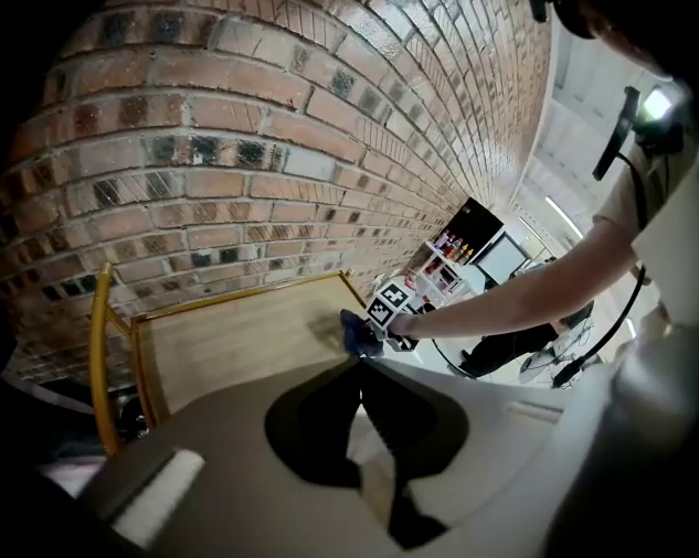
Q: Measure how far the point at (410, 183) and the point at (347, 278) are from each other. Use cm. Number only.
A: 43.9
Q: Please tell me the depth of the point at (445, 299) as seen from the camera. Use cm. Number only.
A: 126.8
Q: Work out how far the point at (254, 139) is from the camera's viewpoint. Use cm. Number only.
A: 21.5
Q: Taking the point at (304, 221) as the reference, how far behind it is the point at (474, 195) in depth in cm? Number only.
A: 69.3
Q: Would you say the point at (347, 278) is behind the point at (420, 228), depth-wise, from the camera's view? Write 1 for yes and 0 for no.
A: 0
